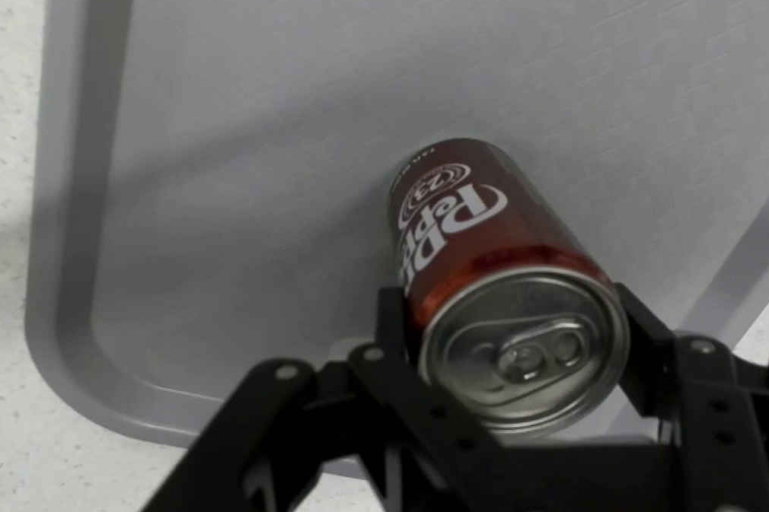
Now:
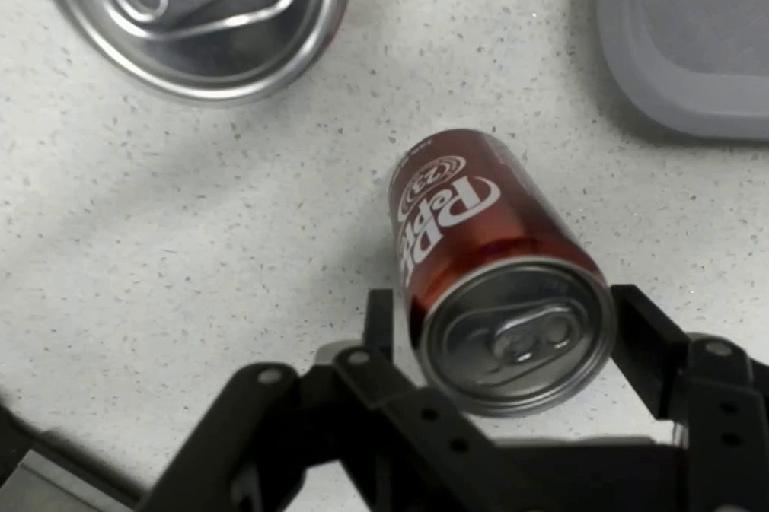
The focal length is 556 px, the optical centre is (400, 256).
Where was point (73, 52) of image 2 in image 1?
out of view
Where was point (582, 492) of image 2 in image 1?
on the gripper
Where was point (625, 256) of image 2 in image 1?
[125, 497]
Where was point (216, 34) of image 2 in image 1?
out of view
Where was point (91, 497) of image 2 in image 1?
out of view
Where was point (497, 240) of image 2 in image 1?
moved
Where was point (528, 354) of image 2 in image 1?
moved
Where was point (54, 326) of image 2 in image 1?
out of view
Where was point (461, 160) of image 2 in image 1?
moved
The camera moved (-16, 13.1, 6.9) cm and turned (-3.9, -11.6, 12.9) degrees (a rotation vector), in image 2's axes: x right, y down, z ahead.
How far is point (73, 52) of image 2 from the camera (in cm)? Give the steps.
Same point in image 1: out of view, so can't triangulate
Depth ≈ 20.5 cm
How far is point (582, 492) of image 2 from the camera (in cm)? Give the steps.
Same point in image 1: it moves with the camera, so can't triangulate
Depth ≈ 8.4 cm
